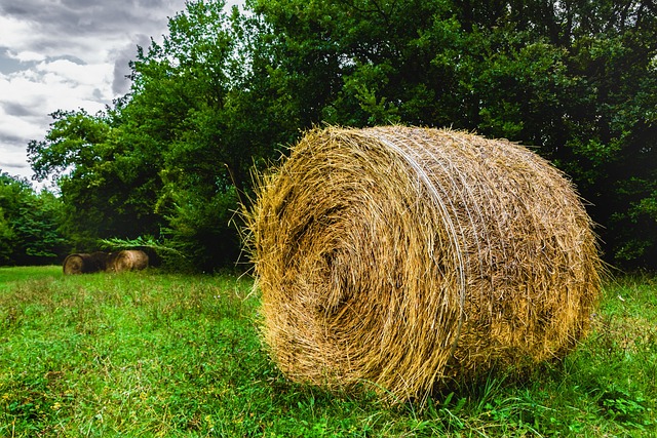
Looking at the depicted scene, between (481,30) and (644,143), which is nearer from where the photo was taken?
(644,143)

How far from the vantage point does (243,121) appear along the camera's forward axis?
13875 mm

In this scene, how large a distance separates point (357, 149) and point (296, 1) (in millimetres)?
10284

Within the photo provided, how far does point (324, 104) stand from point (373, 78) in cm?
225

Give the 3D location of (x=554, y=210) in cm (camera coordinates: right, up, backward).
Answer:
(195, 7, -421)

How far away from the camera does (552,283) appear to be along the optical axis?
12.8ft

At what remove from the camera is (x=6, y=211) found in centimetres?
3325

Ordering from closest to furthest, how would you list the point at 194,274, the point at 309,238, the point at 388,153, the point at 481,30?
the point at 388,153 < the point at 309,238 < the point at 481,30 < the point at 194,274

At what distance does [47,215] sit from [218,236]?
23.5 m

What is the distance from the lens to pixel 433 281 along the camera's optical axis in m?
3.45

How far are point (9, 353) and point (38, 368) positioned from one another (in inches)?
35.0

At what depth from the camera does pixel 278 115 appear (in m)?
13.5

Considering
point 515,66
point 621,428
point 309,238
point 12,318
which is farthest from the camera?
point 515,66

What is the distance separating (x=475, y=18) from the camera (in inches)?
528

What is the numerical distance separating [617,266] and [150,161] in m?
15.7

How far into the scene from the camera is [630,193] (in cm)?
1038

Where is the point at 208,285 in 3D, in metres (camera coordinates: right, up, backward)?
(-2.59, -1.45, -10.60)

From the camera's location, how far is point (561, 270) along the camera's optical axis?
400 cm

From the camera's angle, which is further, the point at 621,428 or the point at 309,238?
the point at 309,238

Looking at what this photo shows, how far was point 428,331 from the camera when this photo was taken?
3.46 metres

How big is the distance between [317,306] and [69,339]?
329 centimetres

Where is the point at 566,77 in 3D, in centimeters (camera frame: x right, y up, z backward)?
(496, 296, -1020)

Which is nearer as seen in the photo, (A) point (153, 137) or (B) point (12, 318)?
(B) point (12, 318)
